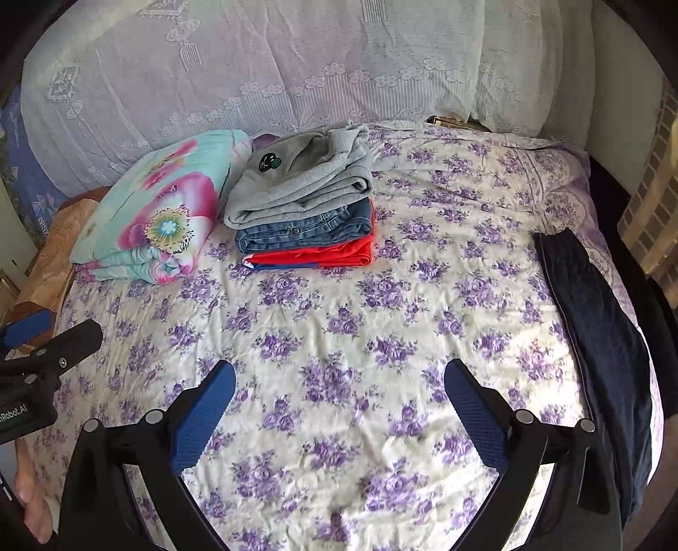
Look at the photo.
Estimate depth: the spot at pixel (x=353, y=390). I need it in centimetres. Answer: approximately 31.4 centimeters
Tell me the distance between the spot at pixel (x=134, y=197) and the spot at pixel (x=333, y=492). I need it in centimetres. Answer: approximately 67.7 centimeters
The spot at pixel (x=377, y=236) and the spot at pixel (x=209, y=463): which of them is farther from the lens? Answer: the spot at pixel (x=377, y=236)
